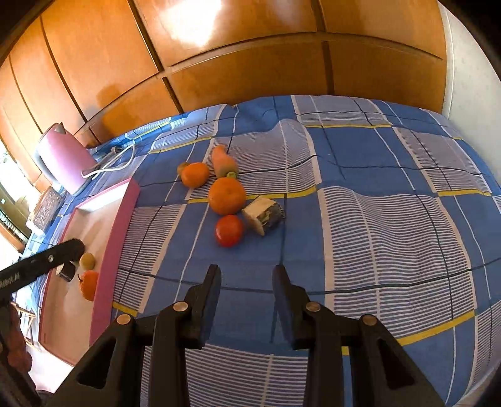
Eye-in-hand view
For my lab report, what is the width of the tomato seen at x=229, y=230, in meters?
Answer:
0.027 meters
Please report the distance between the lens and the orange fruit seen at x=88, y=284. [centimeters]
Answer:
15.7 centimeters
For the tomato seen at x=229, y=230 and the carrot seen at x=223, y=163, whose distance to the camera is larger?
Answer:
The carrot
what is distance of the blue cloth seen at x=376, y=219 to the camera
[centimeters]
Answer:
15.4 centimeters
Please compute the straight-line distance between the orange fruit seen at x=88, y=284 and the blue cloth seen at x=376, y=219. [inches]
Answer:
12.4 inches
